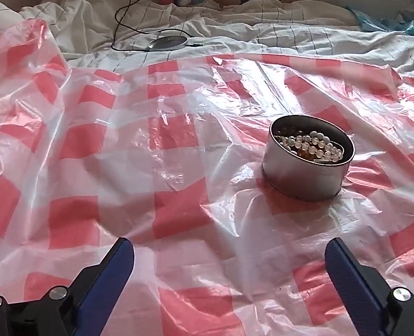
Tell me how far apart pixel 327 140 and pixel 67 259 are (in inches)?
11.33

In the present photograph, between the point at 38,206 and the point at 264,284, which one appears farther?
the point at 38,206

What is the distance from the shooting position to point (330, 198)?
0.798ft

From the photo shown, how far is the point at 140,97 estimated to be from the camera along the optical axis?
0.363 metres

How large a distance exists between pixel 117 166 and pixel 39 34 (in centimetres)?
29.1

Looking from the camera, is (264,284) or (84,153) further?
(84,153)

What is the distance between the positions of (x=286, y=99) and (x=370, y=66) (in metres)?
0.260

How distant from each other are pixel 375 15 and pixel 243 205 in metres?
1.313

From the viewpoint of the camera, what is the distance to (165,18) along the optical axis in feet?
2.258

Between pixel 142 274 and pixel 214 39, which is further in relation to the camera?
pixel 214 39

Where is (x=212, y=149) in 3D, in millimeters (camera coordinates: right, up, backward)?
(5, 21, -283)

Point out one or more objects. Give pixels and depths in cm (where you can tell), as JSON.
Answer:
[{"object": "white striped quilt", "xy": [270, 30], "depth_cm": 66.3}, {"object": "round metal tin", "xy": [306, 174], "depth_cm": 22.6}, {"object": "red-and-white checked plastic sheet", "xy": [64, 192], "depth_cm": 23.7}, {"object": "white pearl bracelet", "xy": [313, 144]}, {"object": "round disc", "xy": [167, 42], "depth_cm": 58.5}]

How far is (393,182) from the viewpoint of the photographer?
0.249m

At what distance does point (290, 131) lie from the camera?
287 millimetres

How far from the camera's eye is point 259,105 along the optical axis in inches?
14.55

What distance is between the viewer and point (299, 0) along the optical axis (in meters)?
0.850

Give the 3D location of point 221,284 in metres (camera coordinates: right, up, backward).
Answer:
(0.010, -0.091, -0.184)

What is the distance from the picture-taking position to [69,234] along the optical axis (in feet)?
0.698
